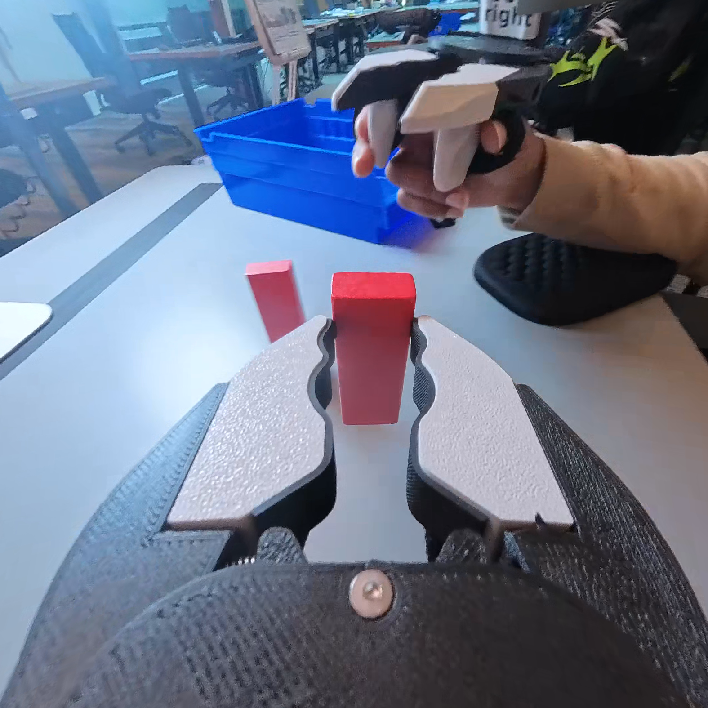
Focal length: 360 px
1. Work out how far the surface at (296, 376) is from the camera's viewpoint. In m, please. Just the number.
0.098
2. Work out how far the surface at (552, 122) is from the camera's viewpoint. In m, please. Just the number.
0.878
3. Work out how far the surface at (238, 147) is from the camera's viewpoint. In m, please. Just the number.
0.452
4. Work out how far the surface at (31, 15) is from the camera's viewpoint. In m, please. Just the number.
3.927
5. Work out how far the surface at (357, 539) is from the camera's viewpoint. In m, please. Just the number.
0.202
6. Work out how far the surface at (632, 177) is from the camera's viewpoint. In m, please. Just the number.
0.292
